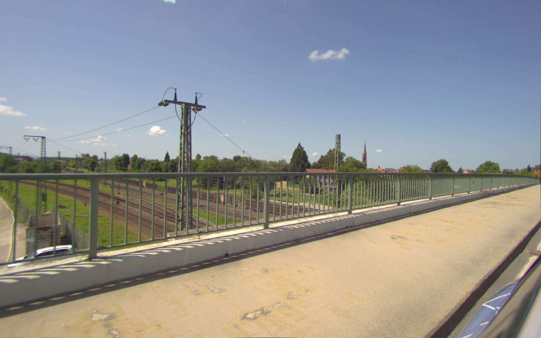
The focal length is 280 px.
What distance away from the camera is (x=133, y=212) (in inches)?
2020

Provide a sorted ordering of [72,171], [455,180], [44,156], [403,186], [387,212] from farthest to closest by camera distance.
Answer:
[44,156] → [455,180] → [403,186] → [387,212] → [72,171]

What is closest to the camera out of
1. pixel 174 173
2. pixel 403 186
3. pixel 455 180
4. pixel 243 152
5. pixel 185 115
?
pixel 174 173

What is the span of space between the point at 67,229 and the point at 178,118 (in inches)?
980

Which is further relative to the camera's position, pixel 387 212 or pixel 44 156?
pixel 44 156

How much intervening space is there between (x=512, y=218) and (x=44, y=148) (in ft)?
185

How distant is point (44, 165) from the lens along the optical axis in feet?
147

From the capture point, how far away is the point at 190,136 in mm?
16336

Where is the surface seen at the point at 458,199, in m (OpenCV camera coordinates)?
(7.41, 1.25, 10.80)

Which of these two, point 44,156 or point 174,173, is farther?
point 44,156

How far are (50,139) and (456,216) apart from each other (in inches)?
2194

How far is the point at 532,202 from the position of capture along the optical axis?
11496 mm

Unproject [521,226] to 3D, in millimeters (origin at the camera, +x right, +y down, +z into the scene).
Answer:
(5910, 1351, 6505)

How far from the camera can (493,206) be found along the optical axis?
31.6ft

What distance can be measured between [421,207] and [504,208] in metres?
3.47

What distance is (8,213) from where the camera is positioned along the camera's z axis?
4410 cm

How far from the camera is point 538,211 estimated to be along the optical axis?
8.83 meters

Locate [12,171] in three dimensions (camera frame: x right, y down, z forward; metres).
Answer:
(-2.32, 0.05, 2.55)

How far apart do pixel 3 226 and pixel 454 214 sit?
49098 millimetres

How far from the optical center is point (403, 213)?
7502 millimetres

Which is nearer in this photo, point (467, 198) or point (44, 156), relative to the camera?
point (467, 198)

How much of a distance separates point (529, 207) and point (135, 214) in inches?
2057

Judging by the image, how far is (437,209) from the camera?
8585mm
